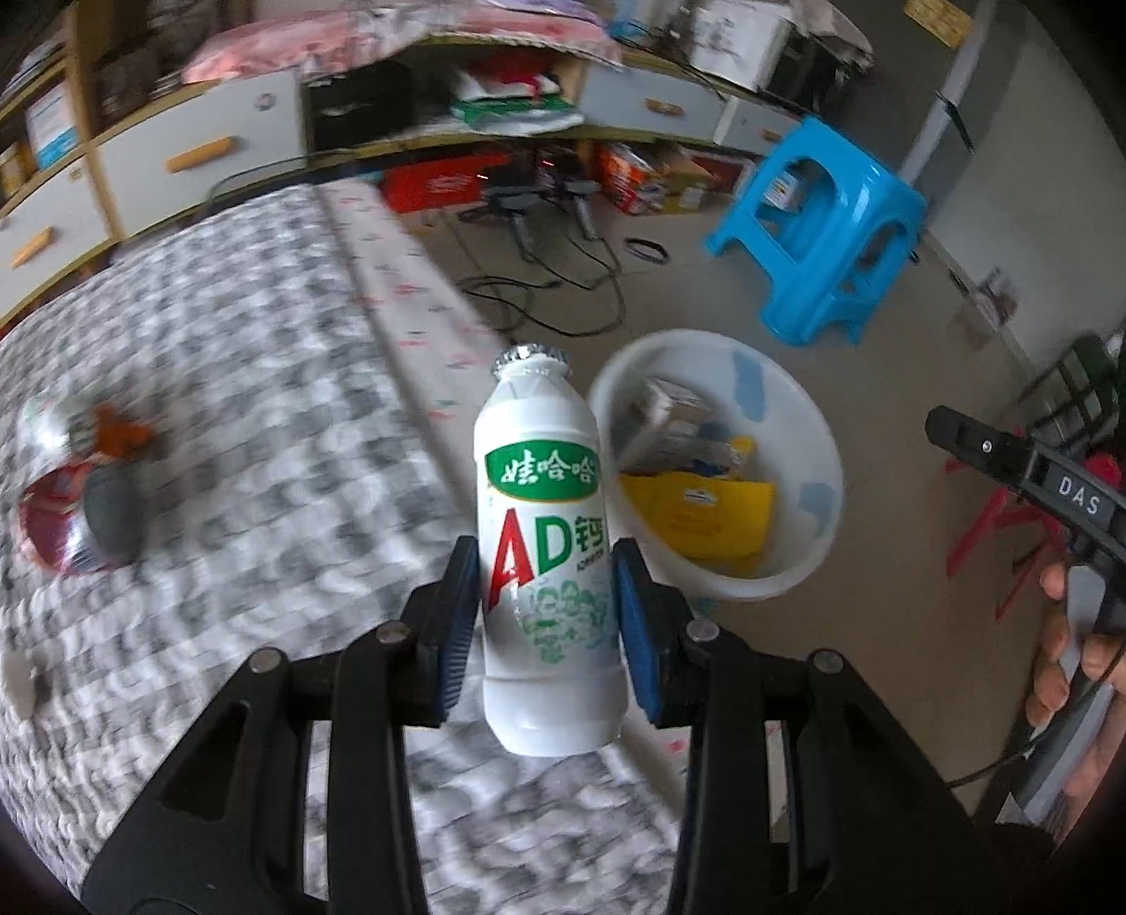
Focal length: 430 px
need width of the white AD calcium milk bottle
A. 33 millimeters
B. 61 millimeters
A
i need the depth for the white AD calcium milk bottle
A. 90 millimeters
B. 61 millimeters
A
